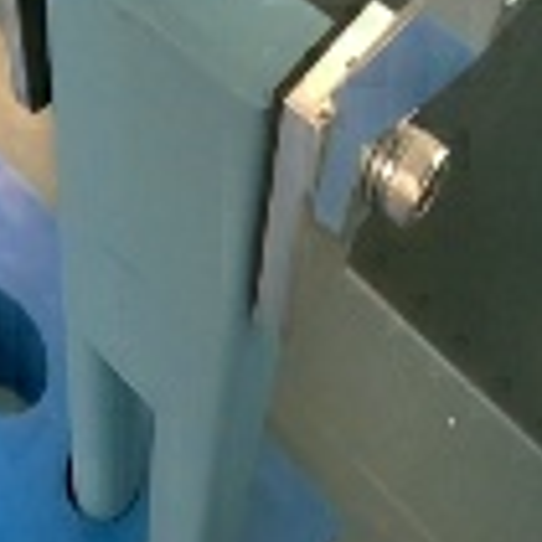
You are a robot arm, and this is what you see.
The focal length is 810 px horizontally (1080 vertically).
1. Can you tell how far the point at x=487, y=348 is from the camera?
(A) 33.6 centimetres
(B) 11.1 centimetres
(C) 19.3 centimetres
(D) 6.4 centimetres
(A) 33.6 centimetres
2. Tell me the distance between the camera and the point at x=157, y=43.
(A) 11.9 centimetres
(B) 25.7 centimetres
(A) 11.9 centimetres
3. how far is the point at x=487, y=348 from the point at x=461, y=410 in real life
2.1 centimetres
